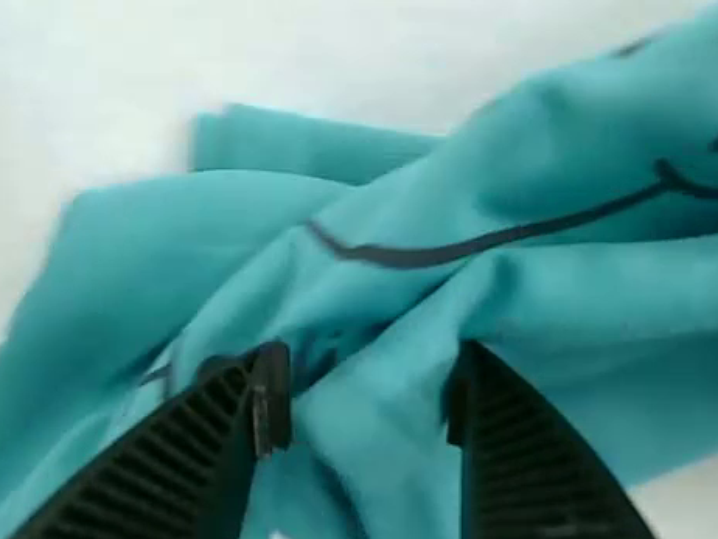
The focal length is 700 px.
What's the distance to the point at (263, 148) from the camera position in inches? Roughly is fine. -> The point at (263, 148) appears at a camera distance of 6 inches.
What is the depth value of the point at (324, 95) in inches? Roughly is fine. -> From where the picture was taken, the point at (324, 95) is about 7 inches away.
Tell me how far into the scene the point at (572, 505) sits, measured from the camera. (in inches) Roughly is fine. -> The camera is separated from the point at (572, 505) by 4 inches.
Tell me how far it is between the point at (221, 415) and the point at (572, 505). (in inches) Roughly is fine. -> From the point at (221, 415) to the point at (572, 505) it is 2 inches.
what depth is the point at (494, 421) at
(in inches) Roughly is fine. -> From where the picture was taken, the point at (494, 421) is about 4 inches away.
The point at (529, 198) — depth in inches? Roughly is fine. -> From the lens, the point at (529, 198) is about 5 inches away.
